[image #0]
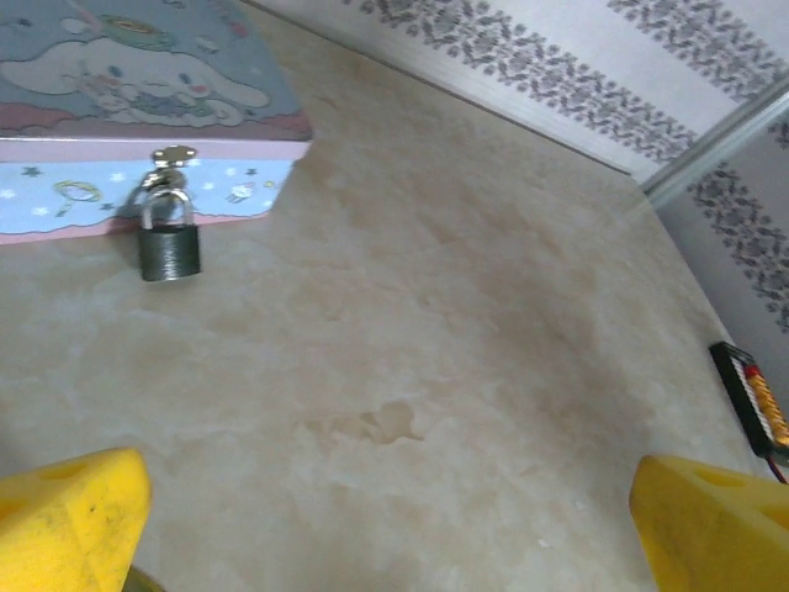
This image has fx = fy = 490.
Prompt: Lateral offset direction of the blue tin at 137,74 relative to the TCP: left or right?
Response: Left.

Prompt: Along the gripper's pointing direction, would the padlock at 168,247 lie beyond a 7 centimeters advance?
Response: Yes.

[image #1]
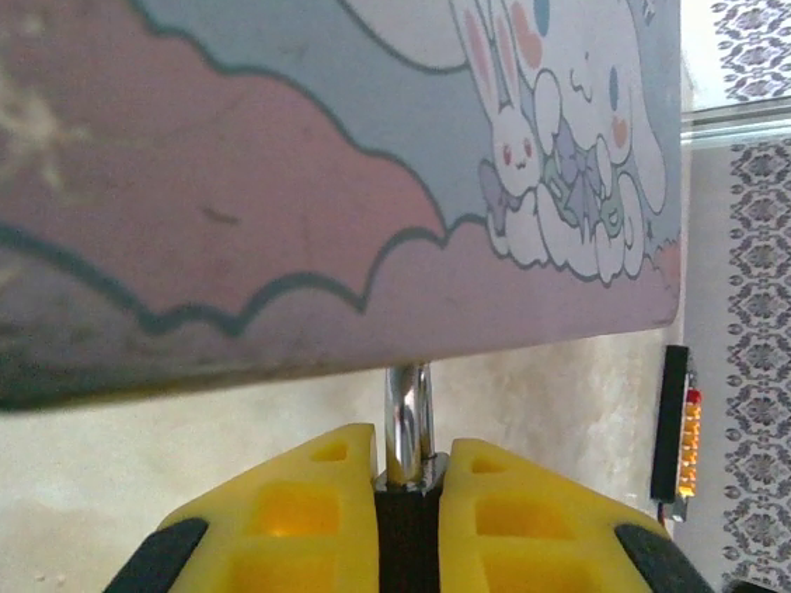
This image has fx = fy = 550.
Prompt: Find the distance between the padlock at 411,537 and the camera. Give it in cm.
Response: 7 centimeters.

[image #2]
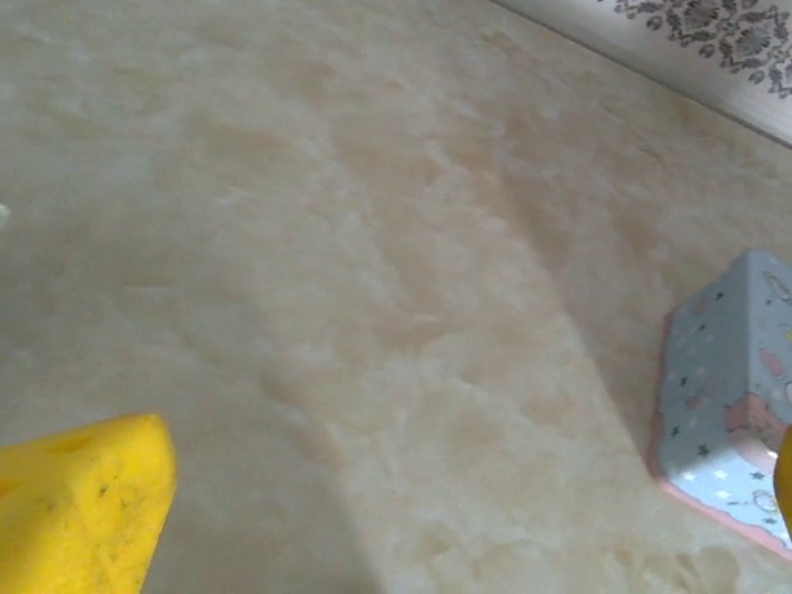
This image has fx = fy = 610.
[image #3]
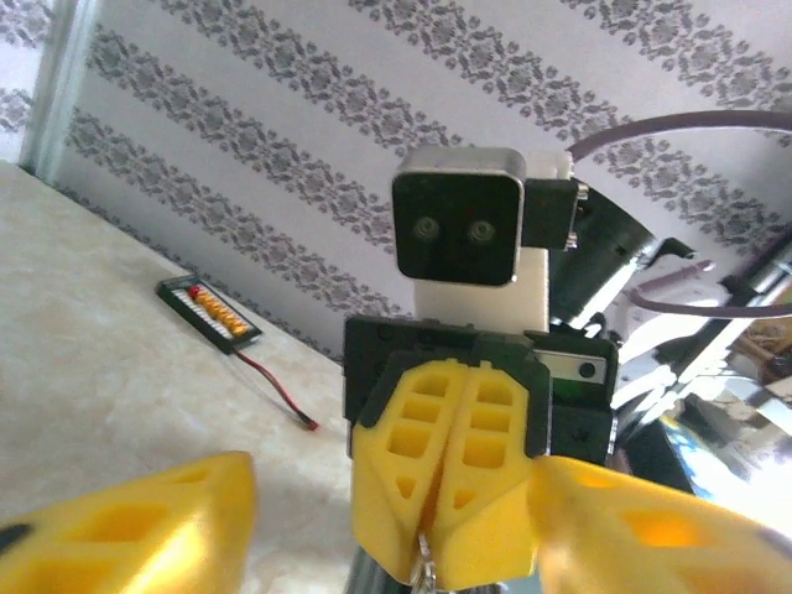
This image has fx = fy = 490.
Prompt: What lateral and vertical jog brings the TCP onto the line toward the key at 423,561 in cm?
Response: Right by 1 centimeter, down by 3 centimeters.

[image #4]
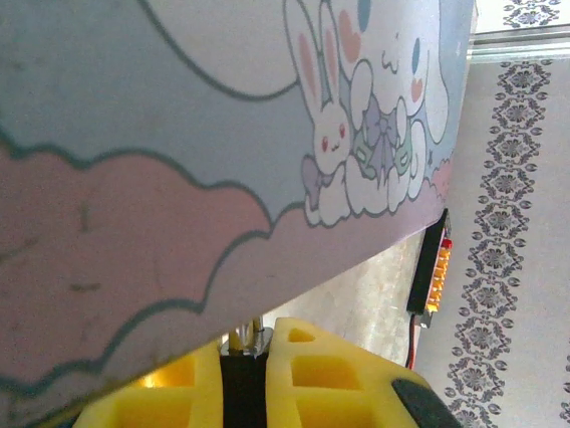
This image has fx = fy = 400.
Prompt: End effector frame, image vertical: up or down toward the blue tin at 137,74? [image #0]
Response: Up.

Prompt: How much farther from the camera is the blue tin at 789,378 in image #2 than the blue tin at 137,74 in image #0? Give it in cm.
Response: 5 centimeters.

